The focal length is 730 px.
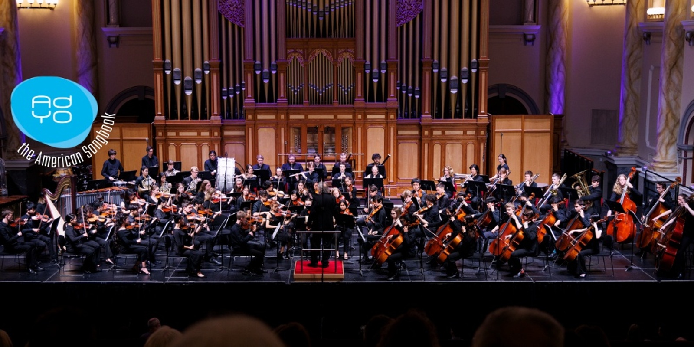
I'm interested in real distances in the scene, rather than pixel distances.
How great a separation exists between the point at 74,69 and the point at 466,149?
958 centimetres

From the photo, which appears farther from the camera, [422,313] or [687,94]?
[687,94]

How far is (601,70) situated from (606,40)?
698 millimetres

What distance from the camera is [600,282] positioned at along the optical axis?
10.0 meters

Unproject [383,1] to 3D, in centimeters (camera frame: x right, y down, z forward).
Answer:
(80, -375, 1594)

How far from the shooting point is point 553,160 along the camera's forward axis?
1761 centimetres

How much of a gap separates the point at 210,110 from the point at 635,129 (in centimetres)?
960

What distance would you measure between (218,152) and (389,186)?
398 cm

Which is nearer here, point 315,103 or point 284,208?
point 284,208

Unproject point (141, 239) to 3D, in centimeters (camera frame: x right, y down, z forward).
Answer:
(-317, 102, 1123)

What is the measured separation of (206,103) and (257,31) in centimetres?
203

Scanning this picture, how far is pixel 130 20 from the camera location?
18.8 meters

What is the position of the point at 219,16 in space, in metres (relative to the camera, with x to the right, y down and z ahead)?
(-2.87, -3.53, 16.39)

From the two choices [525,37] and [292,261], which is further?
[525,37]

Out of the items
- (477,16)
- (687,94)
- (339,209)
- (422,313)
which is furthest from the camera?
(477,16)

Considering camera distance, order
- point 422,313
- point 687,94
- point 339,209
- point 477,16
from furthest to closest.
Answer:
point 477,16
point 687,94
point 339,209
point 422,313

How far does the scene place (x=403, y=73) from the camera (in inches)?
648

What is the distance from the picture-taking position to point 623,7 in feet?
57.0

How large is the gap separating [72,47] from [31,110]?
3.11m

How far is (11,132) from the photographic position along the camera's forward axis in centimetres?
1608

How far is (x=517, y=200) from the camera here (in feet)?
40.2

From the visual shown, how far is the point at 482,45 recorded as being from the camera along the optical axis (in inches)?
645

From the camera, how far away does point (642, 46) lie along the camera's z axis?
52.5 ft
